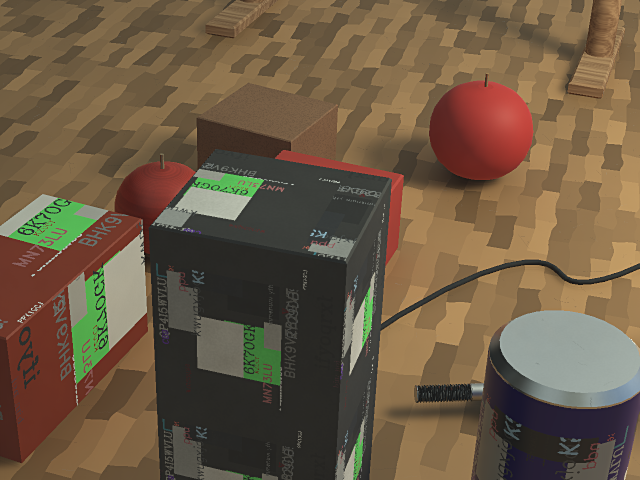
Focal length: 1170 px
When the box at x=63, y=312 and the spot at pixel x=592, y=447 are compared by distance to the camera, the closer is the spot at pixel x=592, y=447.
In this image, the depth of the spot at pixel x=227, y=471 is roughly 44.8 cm.
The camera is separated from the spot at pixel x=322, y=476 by 43.5 cm.
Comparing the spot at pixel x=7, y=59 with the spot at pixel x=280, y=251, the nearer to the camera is the spot at pixel x=280, y=251.
